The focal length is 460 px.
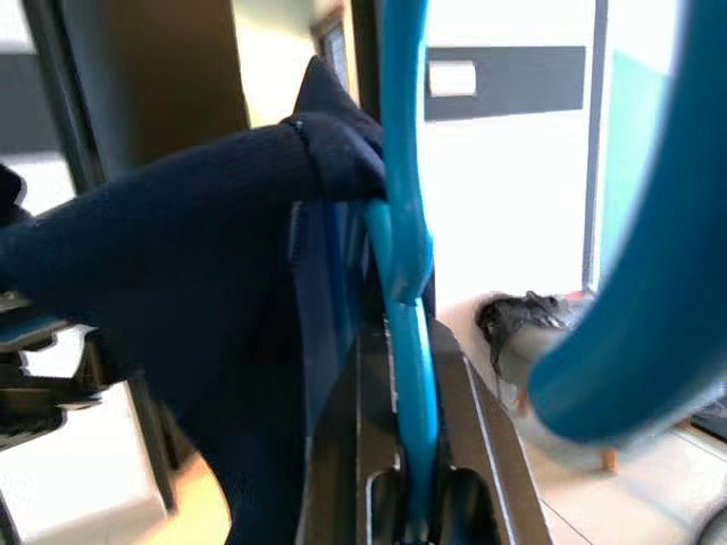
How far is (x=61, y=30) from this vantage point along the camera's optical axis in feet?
3.132

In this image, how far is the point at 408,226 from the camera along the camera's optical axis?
0.071 metres

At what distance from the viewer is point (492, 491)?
6.3 centimetres

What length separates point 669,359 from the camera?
0.069 m

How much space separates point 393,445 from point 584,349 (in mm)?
34

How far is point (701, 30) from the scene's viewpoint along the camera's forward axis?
78mm

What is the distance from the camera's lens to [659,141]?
0.218 ft

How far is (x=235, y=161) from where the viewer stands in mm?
85

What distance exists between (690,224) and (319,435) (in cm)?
6.1

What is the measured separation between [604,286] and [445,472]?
3.9 cm

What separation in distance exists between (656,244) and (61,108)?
1138 millimetres

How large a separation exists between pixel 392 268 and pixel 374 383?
19 millimetres

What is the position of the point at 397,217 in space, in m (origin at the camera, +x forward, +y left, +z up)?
(0.071, -0.005, 0.008)

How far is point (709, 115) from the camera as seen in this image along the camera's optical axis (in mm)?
65

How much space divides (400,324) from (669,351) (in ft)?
0.133

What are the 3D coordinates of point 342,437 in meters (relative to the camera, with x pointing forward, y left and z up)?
(0.066, 0.003, -0.025)

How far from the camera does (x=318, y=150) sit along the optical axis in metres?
0.087

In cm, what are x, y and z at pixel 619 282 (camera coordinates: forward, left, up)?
(6.9, -3.8, -0.2)
